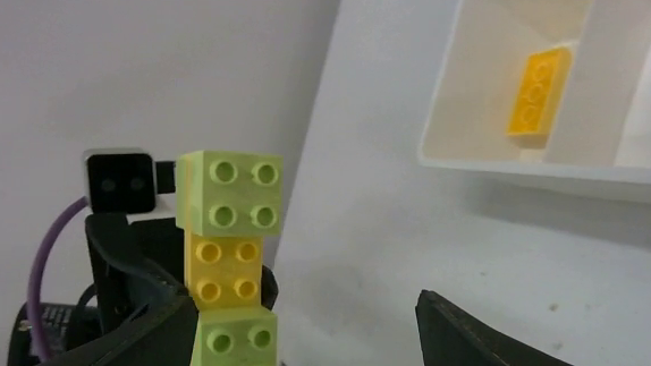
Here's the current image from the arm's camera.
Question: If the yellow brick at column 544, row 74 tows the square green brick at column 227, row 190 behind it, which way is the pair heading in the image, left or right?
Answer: right

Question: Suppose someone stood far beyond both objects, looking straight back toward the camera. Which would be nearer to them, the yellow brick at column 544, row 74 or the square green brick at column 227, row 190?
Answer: the yellow brick

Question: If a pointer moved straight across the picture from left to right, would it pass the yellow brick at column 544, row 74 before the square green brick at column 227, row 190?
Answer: no

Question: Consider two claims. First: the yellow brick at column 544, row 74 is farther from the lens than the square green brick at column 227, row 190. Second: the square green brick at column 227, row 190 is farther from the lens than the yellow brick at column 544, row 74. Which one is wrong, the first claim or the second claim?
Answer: the second claim

